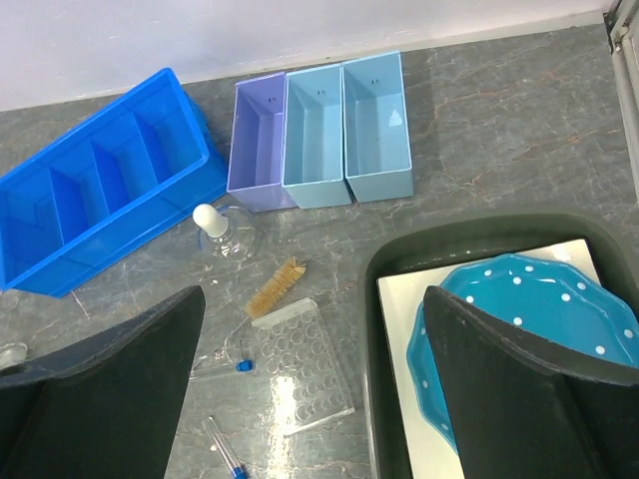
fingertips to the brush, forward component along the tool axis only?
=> Estimated 20.0 centimetres.
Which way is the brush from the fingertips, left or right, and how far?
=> 2.8 centimetres to the left, more or less.
